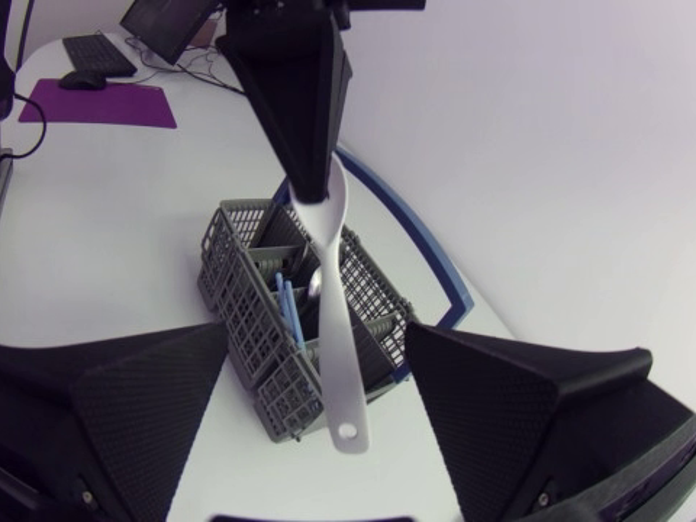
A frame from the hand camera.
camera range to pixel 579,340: 60 centimeters.
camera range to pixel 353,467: 30 centimeters.
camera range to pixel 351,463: 30 centimeters.
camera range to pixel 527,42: 59 centimeters.
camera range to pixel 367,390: 27 centimeters.
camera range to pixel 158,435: 6 centimeters.
